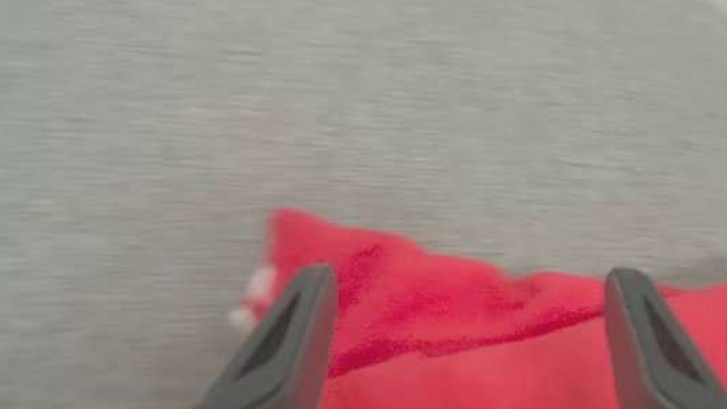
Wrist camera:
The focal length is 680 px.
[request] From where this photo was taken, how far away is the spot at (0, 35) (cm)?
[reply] About 22.5 centimeters.
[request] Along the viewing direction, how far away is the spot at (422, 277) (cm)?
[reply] About 18.0 centimeters.
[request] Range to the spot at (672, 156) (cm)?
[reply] About 24.3 centimeters.
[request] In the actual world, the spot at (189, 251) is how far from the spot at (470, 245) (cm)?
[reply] About 8.1 centimeters.
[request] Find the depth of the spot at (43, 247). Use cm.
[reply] About 18.7 centimeters.
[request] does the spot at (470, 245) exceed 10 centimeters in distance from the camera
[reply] Yes.
